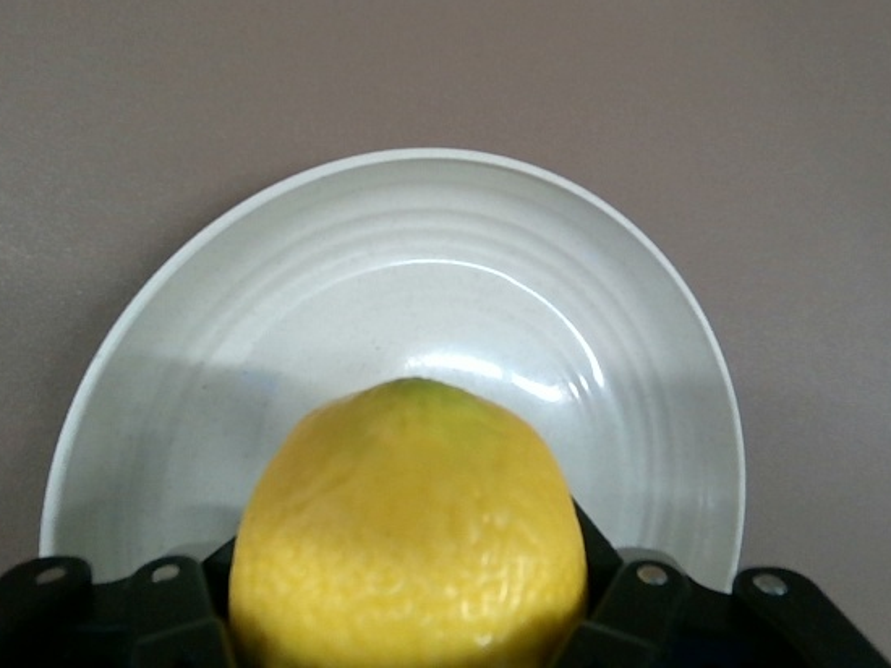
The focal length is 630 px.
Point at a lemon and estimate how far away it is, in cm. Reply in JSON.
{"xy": [409, 534], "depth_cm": 9.2}
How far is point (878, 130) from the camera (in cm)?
27.2
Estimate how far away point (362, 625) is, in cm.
8.7
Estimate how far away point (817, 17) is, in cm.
26.3
